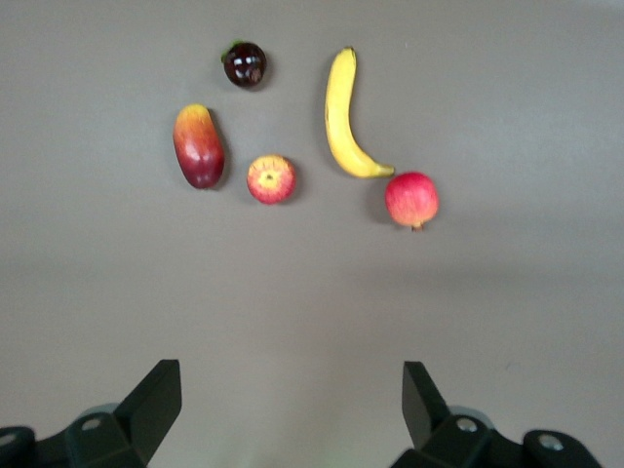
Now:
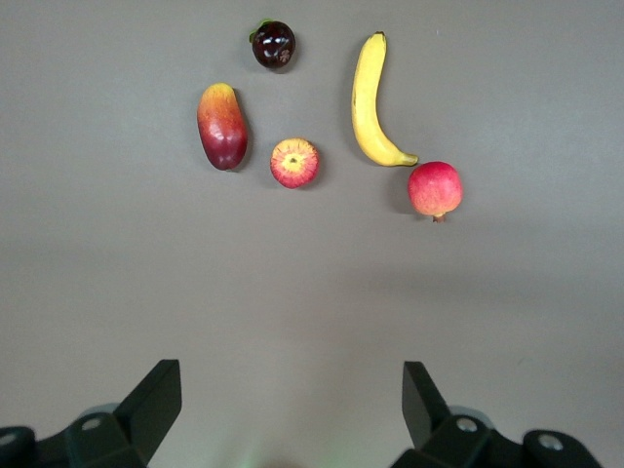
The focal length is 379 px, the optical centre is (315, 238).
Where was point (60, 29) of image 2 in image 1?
[36, 58]
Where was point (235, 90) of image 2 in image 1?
[210, 110]
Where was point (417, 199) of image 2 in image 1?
[394, 209]
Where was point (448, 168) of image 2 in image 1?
[422, 178]
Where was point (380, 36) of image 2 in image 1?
[349, 51]
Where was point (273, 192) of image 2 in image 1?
[253, 208]
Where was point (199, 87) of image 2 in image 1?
[174, 108]
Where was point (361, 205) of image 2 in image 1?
[340, 217]
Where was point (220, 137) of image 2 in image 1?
[197, 158]
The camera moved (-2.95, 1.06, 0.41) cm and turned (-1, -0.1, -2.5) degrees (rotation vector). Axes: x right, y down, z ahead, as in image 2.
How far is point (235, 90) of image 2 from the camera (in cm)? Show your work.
In image 1: (210, 110)
Lens distortion: small
Without the rotation = (210, 110) rotated by (1, 0.1, 2.5) degrees = (216, 98)
Parallax in x = 216 - 235 = -19 px
Pixels from centre = 216 - 315 = -99 px
Depth = (focal length * move right - pixels from centre * move ahead) / parallax = (379 * (-2.95) - (-99) * 0.41) / (-19) = (-1118.05 - (-40.59)) / (-19) = -1077.46 / (-19) = 56.7 cm
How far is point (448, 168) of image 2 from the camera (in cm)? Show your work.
In image 1: (422, 178)
Lens distortion: small
Without the rotation = (422, 178) rotated by (1, 0.1, 2.5) degrees = (426, 176)
Parallax in x = 426 - 448 = -22 px
Pixels from centre = 426 - 315 = 111 px
Depth = (focal length * move right - pixels from centre * move ahead) / parallax = (379 * (-2.95) - 111 * 0.41) / (-22) = (-1118.05 - 45.51) / (-22) = -1163.56 / (-22) = 52.9 cm
